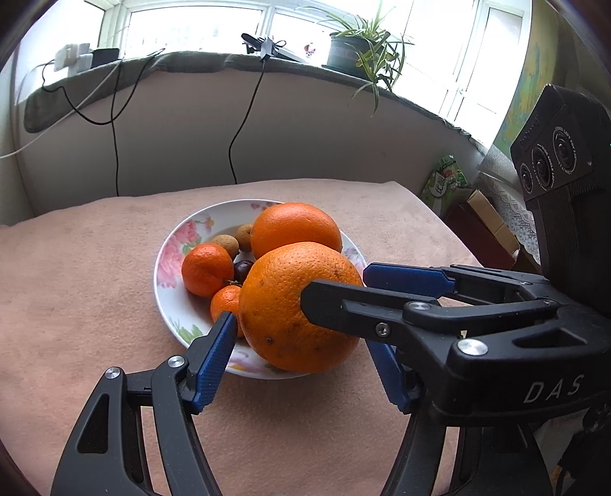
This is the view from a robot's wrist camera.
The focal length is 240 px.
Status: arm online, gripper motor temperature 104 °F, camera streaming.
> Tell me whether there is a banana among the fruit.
No, there isn't.
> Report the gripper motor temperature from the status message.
104 °F
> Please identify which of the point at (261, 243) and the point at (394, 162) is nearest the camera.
The point at (261, 243).
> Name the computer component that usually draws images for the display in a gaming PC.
The graphics card (GPU)
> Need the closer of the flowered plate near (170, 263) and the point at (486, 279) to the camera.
The point at (486, 279).
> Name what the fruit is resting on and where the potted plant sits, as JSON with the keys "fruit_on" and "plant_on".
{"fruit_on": "plate", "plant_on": "windowsill"}
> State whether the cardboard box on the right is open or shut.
Open
